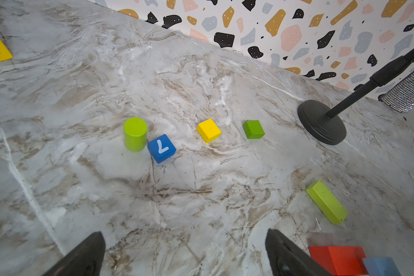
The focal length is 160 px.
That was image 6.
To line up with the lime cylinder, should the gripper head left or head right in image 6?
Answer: Left.
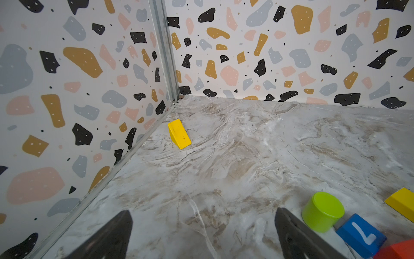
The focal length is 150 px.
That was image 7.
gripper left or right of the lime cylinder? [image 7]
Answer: Left.
